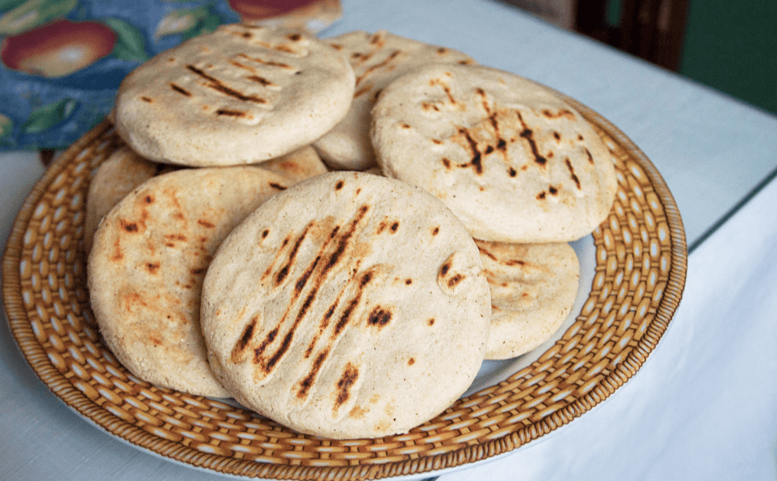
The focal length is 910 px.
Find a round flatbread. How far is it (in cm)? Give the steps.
Pixel: (346, 308)
Edge pixels: (202, 319), (486, 296)
Size in pixels = √((486 - 202)² + (319 - 296)²) = 285 px
Real size ≈ 11.3 cm
Distance from the camera = focal length × real size / size in pixels = 910 × 11.3 / 285 = 36.1 cm
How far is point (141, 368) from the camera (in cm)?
37.4
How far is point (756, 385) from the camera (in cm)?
48.9
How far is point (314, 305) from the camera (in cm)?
36.1
